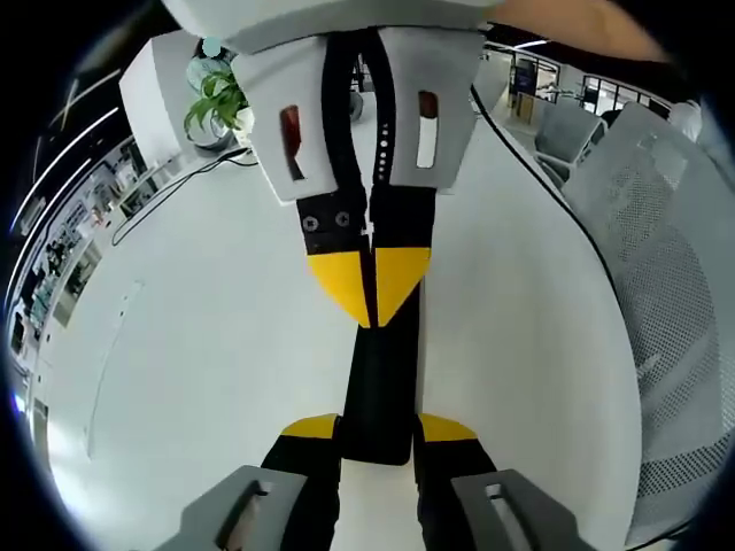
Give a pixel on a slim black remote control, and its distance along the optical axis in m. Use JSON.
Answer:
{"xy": [379, 379], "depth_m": 0.130}

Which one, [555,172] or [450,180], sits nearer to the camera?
[450,180]

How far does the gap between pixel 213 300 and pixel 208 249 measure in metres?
0.094

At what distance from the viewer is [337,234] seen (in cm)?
8.2

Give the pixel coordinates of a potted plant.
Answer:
(218,109)

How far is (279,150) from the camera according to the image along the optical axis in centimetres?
6.3

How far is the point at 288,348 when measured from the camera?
0.520 feet

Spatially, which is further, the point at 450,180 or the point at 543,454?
the point at 543,454

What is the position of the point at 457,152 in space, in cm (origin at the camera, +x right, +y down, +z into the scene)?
(2.4, -4.4, 6.3)

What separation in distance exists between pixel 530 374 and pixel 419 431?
93mm

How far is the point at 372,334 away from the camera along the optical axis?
14.6cm

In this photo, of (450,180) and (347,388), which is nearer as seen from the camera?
(450,180)

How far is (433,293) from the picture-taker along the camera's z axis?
17.6cm

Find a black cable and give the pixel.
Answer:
(172, 189)

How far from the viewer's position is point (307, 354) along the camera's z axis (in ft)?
0.509

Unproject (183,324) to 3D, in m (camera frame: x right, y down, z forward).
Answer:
(-0.193, 0.030, 0.177)

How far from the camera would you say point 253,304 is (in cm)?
18.4

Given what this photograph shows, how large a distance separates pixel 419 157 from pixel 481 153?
36.6cm

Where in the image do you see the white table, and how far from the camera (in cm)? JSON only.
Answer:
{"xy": [195, 344], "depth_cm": 16.3}

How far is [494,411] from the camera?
0.399 feet

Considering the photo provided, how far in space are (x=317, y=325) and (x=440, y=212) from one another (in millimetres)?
163

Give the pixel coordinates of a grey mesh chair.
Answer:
[655, 287]
